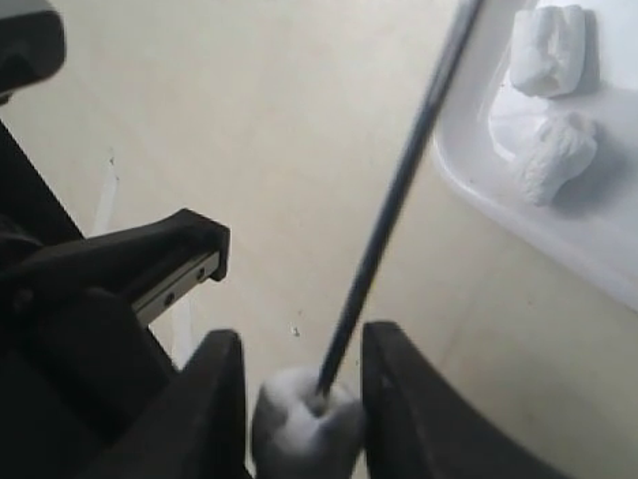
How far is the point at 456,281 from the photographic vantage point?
9.69 inches

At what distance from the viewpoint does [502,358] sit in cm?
23.5

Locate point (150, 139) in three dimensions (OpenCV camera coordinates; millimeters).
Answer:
(-102, -60, 401)

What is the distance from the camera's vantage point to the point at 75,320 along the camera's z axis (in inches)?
5.35

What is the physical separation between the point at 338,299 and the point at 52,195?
31.7 centimetres

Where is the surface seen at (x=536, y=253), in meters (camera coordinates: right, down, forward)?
(0.070, 0.004, 0.222)

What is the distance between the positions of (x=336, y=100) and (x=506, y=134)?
0.277 ft

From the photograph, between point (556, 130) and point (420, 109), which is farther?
point (420, 109)

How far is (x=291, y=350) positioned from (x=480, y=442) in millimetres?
240

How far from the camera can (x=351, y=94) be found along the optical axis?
0.278 meters

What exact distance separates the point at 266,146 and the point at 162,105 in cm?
10.1

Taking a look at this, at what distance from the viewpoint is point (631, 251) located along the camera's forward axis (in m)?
0.197

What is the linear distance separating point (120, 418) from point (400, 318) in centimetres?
15.8

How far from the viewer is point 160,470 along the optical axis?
76mm

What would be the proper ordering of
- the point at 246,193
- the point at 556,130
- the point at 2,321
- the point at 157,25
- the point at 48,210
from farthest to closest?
the point at 48,210
the point at 157,25
the point at 246,193
the point at 556,130
the point at 2,321

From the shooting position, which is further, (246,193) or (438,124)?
(246,193)

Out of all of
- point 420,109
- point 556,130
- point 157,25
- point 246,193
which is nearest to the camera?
point 556,130

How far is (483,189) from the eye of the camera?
8.89 inches

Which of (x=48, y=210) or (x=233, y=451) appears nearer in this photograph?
(x=233, y=451)

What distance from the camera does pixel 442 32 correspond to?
242 millimetres

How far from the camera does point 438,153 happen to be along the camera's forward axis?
0.235 meters

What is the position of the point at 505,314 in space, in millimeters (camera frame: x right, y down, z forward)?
(63, 25, 233)

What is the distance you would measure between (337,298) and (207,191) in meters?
0.108
